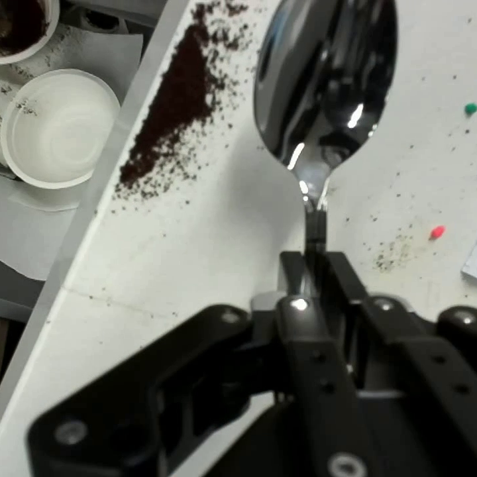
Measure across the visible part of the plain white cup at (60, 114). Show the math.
Real size: about 15.6 cm
Edges: (30, 183), (80, 70)
Apparent size = sqrt((80 - 30)^2 + (183 - 70)^2) = 124 px
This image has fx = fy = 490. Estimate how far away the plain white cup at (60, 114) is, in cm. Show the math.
Distance = focal length * real size / apparent size = 490 * 15.6 / 124 = 61.6 cm
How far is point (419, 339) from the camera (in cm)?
10.4
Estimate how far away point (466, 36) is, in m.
0.196
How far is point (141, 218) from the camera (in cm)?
18.8
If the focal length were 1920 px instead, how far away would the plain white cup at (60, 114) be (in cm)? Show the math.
Distance = focal length * real size / apparent size = 1920 * 15.6 / 124 = 241.5 cm
